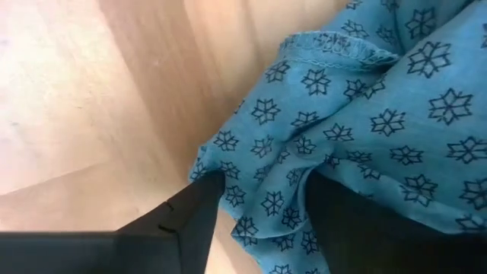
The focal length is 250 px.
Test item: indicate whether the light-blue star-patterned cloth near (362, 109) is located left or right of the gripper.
Right.
